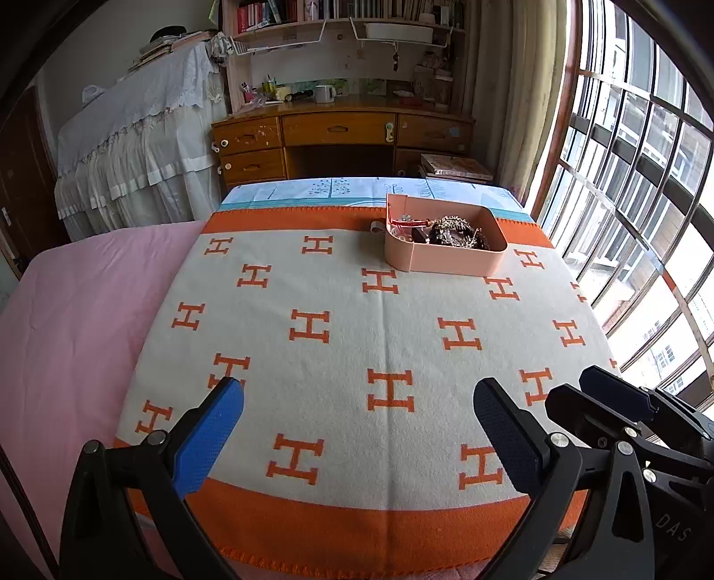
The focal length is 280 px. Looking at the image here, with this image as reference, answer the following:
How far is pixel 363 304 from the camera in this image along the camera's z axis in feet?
1.100

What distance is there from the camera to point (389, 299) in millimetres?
341

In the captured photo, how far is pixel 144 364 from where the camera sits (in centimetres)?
27.4

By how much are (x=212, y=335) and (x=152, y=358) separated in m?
0.096

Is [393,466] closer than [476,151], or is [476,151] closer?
[393,466]

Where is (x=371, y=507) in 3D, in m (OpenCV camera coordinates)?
(0.014, 0.176, 0.189)

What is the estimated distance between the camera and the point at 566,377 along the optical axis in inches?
10.02

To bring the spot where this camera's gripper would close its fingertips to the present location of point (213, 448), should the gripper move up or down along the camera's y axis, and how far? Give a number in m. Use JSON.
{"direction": "down", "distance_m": 0.017}

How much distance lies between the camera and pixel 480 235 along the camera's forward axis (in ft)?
1.381

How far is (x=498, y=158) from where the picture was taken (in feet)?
2.843

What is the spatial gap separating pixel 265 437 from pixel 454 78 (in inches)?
65.76

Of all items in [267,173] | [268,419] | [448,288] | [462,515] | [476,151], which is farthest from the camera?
[267,173]

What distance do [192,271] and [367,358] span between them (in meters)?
0.313

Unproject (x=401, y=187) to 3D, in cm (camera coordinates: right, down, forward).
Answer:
(9.9, -24.7, 54.6)

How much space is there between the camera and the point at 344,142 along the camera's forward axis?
41.61 inches

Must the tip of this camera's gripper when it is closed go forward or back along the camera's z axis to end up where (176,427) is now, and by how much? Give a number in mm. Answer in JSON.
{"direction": "back", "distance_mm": 61}

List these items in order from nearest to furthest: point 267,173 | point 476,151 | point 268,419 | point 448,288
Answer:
1. point 268,419
2. point 448,288
3. point 476,151
4. point 267,173

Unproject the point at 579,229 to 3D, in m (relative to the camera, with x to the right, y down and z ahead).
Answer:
(0.771, -0.251, 0.683)

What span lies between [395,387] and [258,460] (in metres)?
0.154

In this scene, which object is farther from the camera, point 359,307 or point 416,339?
point 359,307

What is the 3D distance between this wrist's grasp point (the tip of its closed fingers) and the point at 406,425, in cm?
14.4

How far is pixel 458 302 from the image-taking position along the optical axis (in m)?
0.336

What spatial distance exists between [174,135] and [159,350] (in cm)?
119.0

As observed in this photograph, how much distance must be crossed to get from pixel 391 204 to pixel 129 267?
2.406ft

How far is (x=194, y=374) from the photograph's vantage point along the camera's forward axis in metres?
0.271

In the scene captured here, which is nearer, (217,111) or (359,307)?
(359,307)

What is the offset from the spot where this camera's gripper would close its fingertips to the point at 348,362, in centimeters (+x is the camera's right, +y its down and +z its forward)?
(-0.7, 2.8, 15.4)
